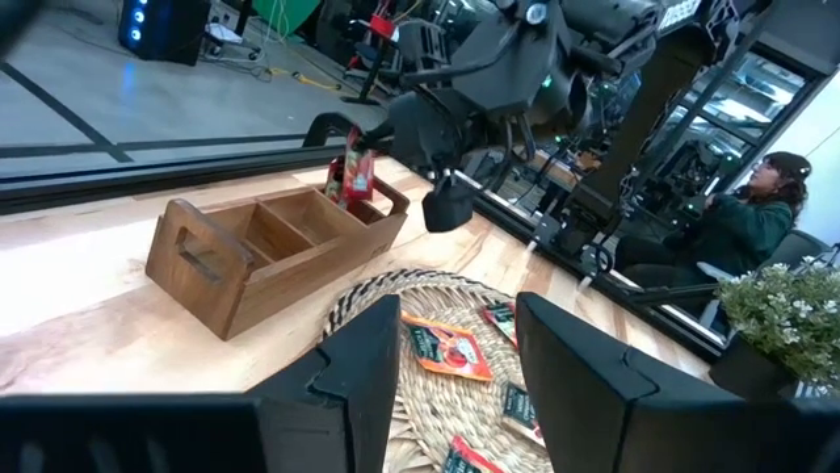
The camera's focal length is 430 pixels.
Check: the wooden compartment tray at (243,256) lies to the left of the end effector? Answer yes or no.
yes

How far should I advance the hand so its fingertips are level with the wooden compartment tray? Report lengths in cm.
14.3 centimetres

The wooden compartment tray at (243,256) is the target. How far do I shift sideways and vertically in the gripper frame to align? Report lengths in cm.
11.9 centimetres left, 4.1 centimetres down

